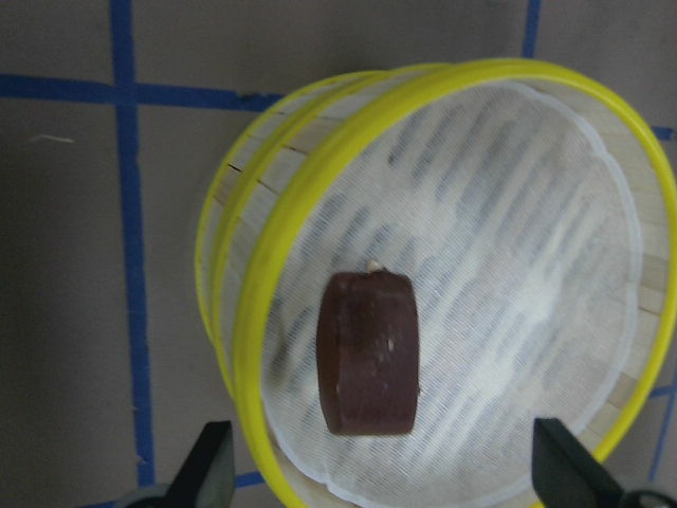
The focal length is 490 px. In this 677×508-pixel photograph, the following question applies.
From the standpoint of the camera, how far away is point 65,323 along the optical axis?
0.848ft

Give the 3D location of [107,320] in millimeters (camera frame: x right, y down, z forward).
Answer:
(-128, 36, 266)

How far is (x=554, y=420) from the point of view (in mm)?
141

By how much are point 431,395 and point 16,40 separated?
258mm

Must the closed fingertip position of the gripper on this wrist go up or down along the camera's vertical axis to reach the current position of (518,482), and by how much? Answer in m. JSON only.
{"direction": "down", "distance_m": 0.064}

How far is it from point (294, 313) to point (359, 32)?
0.166 m

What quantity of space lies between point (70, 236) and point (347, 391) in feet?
0.536

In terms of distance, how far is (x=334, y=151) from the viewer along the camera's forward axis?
0.161 metres

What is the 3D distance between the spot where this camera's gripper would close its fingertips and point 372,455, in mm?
96

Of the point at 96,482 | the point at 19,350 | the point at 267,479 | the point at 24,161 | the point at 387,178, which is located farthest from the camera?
the point at 96,482

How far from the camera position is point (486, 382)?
263mm

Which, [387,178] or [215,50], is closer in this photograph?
[387,178]

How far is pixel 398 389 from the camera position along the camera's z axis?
19.7 cm

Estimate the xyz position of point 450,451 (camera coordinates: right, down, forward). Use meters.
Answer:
(0.058, 0.108, 0.265)

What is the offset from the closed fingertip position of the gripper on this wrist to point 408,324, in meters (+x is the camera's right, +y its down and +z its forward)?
(0.015, -0.030, 0.038)

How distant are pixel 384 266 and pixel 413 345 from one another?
0.133ft

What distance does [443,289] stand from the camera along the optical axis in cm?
23.7

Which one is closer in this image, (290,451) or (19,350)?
(290,451)

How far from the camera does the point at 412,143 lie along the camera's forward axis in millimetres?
210

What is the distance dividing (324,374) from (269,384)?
0.093 ft

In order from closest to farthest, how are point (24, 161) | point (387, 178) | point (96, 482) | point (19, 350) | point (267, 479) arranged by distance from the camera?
1. point (267, 479)
2. point (387, 178)
3. point (24, 161)
4. point (19, 350)
5. point (96, 482)

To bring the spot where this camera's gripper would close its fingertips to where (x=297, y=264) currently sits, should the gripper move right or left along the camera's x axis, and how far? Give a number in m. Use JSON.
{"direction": "left", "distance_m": 0.031}

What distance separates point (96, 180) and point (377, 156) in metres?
0.144

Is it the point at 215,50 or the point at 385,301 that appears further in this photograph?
the point at 215,50

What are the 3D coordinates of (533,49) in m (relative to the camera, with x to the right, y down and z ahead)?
(0.125, -0.134, 0.321)

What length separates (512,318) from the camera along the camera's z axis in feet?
0.846

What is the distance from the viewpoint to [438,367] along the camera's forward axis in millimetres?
249
